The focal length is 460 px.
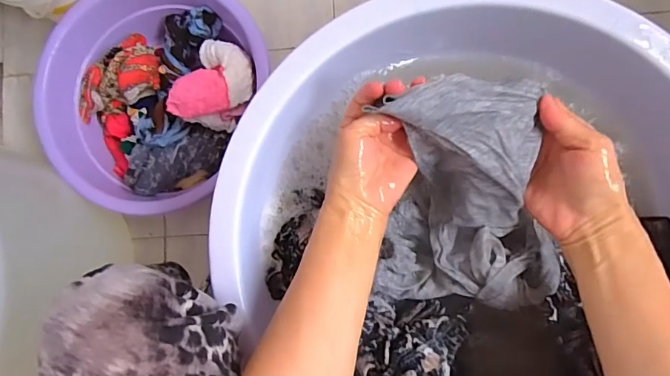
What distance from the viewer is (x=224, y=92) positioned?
24.13 inches

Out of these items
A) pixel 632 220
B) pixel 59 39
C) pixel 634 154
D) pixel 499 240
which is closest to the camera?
pixel 632 220

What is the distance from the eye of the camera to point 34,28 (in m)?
0.824

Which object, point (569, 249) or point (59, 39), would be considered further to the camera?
point (59, 39)

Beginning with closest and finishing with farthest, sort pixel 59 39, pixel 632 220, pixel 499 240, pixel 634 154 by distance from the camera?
pixel 632 220
pixel 499 240
pixel 634 154
pixel 59 39

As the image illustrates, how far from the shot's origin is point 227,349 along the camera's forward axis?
0.340m

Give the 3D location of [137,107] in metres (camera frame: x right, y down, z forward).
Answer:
(-0.315, -0.128, 0.722)

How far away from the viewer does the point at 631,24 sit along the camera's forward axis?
1.219 feet

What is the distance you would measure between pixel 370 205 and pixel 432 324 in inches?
5.46

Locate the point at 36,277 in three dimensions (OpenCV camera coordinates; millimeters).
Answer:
(-338, 101, 512)

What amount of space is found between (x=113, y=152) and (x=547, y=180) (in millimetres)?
644

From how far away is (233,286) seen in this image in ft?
1.290

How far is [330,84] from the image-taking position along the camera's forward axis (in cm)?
43.0

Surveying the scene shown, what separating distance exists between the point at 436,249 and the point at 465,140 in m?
0.116

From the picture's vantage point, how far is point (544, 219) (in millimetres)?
361

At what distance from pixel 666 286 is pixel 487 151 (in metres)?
0.146

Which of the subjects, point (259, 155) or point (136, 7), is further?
point (136, 7)

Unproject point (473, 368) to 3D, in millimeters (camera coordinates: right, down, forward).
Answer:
(127, 167, 431)

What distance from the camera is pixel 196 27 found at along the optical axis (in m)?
0.680

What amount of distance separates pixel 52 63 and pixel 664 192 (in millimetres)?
774

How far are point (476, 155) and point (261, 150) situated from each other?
7.11 inches

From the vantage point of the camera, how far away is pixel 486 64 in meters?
0.460
